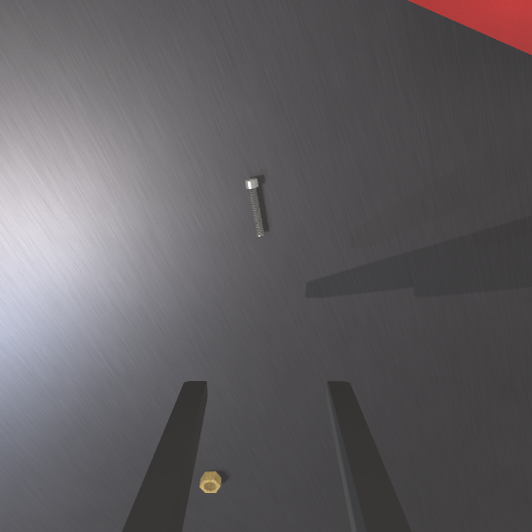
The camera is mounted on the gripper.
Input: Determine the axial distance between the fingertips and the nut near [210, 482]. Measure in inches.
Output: 1.8 in in the pointing direction.
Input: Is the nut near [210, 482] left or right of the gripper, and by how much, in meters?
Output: Probably 0.030 m to the left.
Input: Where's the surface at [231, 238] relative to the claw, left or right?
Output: I'm going with left.
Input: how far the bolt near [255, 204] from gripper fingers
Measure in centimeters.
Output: Around 6.5 cm to the bolt near [255, 204].
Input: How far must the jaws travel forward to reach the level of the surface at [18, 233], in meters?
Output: Approximately 0.047 m.
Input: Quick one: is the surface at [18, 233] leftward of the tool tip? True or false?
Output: true
